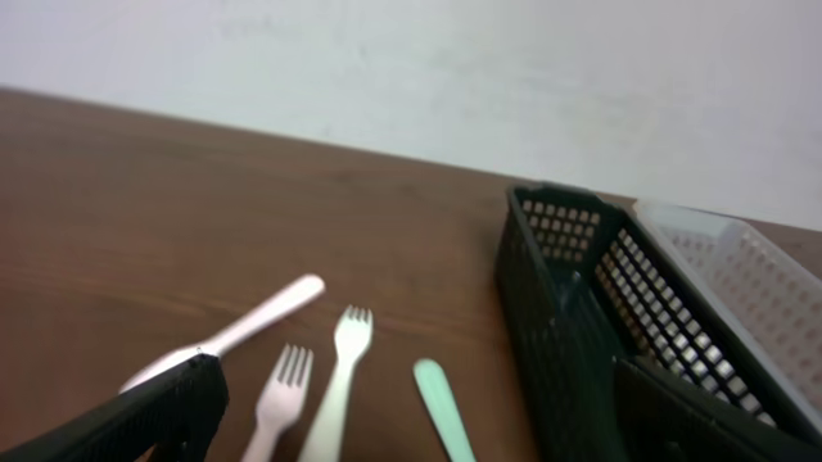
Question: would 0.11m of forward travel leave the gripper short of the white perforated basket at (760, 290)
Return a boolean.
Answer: true

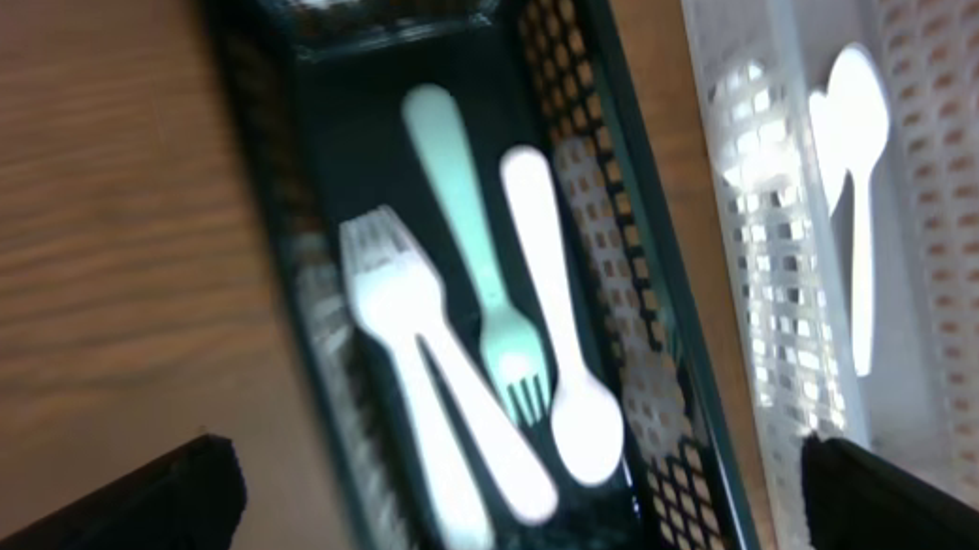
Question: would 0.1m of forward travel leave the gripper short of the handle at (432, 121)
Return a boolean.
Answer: true

